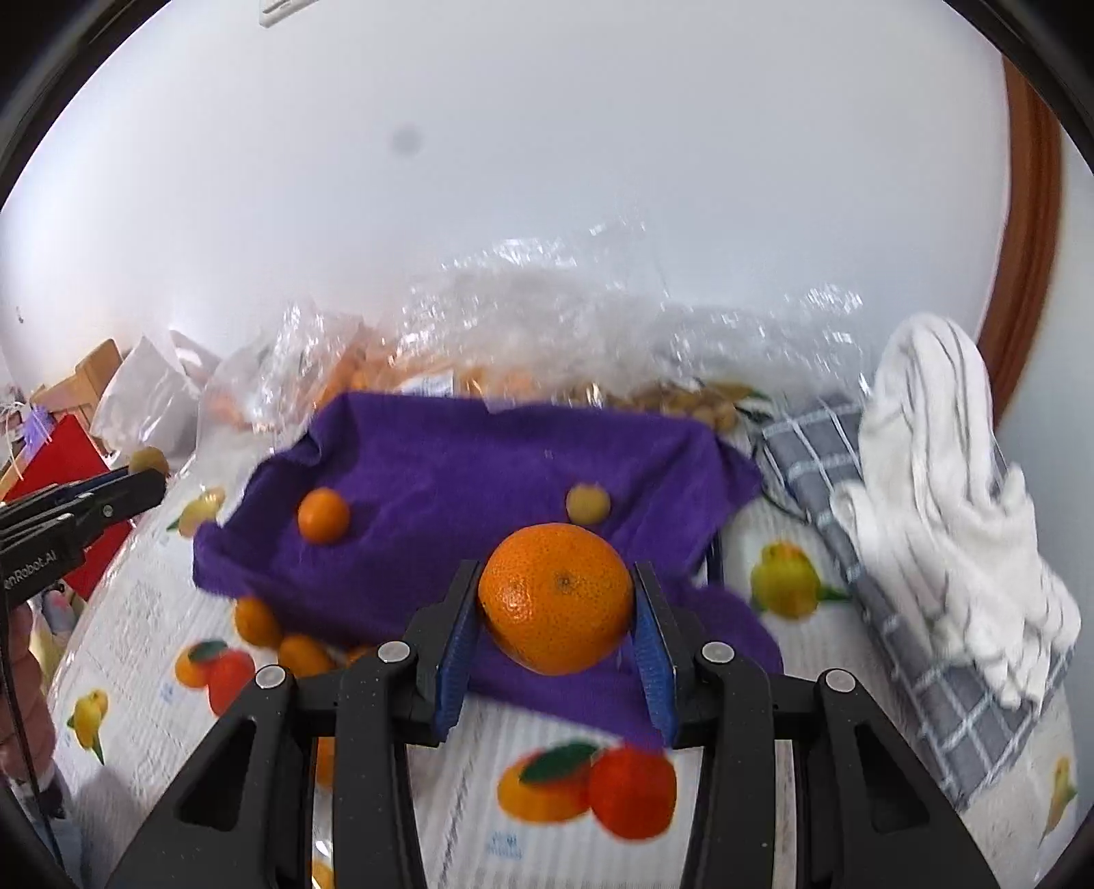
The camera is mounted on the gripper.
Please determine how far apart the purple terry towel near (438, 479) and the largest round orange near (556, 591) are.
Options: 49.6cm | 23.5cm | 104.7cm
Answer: 23.5cm
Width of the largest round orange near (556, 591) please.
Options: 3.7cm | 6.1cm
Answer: 3.7cm
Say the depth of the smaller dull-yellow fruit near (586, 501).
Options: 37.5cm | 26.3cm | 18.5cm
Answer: 26.3cm
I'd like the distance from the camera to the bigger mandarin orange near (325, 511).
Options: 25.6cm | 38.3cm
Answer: 25.6cm
